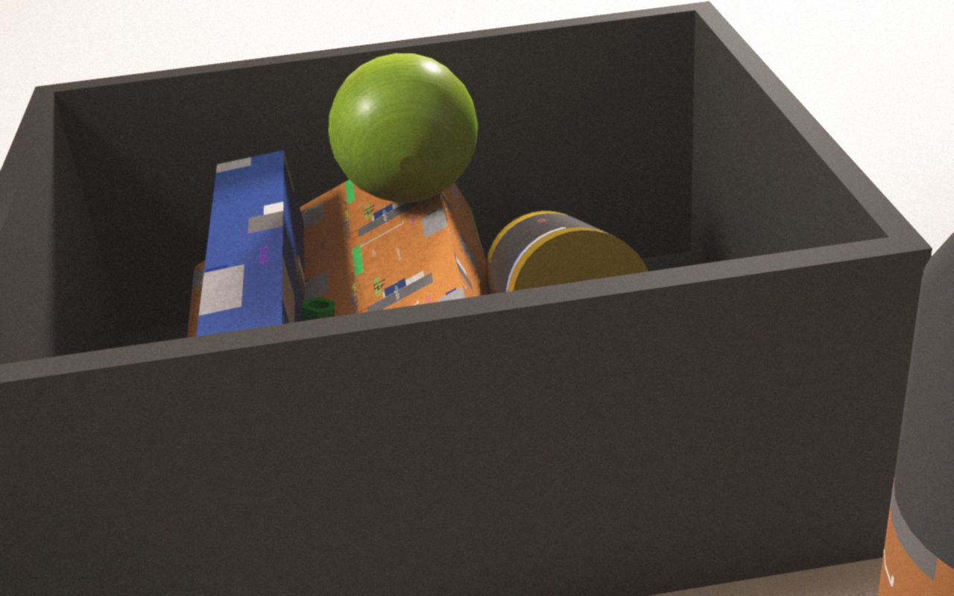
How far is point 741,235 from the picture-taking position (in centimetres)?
70.2

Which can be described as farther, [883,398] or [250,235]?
[250,235]

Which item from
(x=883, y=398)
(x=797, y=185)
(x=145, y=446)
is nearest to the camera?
(x=145, y=446)

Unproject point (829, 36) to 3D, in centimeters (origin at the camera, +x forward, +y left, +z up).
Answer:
(111.8, -32.0, 23.7)

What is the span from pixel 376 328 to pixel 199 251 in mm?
327

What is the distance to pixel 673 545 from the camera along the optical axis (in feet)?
1.834

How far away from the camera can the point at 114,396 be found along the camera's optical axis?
0.474 m

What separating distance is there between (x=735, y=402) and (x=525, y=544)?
0.112 metres

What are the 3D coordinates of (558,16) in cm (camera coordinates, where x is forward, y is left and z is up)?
(121.5, -8.0, 27.8)

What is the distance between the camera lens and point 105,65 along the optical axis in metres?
1.202

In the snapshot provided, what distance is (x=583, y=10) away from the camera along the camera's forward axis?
122.4cm

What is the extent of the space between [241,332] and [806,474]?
10.05 inches

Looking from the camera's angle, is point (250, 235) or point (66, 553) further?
point (250, 235)

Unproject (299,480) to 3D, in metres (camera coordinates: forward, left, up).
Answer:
(0.509, 0.073, -0.075)

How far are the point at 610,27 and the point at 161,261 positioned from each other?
1.018 ft

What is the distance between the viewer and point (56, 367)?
46.9cm

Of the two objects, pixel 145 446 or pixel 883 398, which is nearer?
pixel 145 446

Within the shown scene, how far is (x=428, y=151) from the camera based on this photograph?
62.5 cm

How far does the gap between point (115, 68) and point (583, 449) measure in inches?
32.61

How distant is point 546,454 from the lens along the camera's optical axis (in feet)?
1.706

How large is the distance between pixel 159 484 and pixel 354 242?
0.697 feet

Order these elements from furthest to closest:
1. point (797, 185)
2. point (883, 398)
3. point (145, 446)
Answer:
point (797, 185)
point (883, 398)
point (145, 446)

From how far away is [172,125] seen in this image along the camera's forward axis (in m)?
0.723
